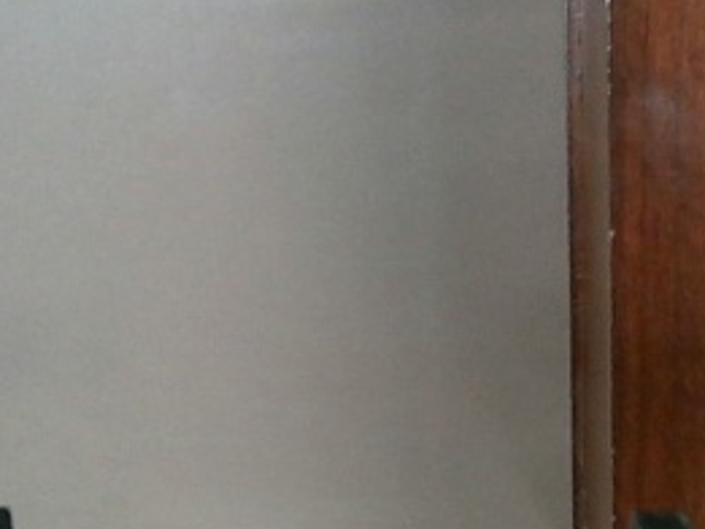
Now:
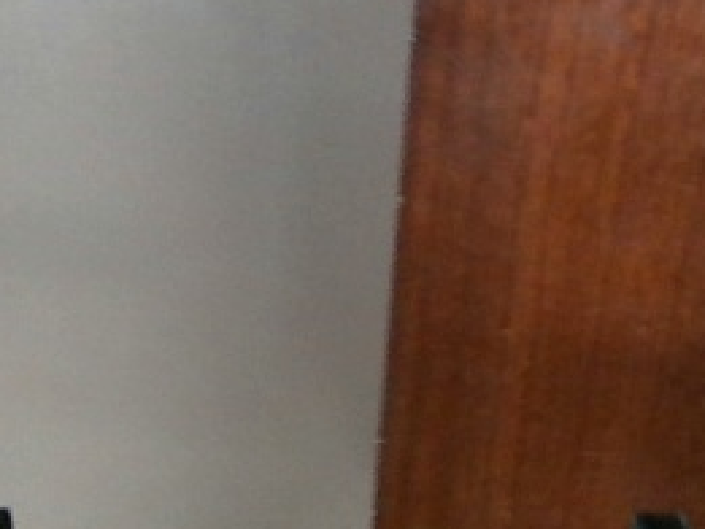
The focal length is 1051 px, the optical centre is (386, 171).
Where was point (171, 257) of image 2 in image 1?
[335, 326]
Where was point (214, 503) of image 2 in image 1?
out of view
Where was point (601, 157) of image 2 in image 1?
out of view
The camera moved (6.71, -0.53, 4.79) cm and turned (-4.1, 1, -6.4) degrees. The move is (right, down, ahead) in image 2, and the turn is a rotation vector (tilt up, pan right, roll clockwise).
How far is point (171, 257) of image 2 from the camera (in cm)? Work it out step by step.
In image 1: (335, 326)
Lens distortion: small
With the camera's turn undone = (335, 326) rotated by (4.1, -1, 6.4) degrees = (304, 243)
Shift in x = 304 − 171 = 133 px
Pixels from centre = 304 − 386 = -82 px
Depth = (focal length × move right − pixels from centre × move ahead) / shift = (1051 × 6.71 − (-82) × 4.79) / 133 = (7052.21 − (-392.78)) / 133 = 7444.99 / 133 = 56.0 cm
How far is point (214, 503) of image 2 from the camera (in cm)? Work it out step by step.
In image 1: out of view, so can't triangulate
Depth ≈ 58.5 cm
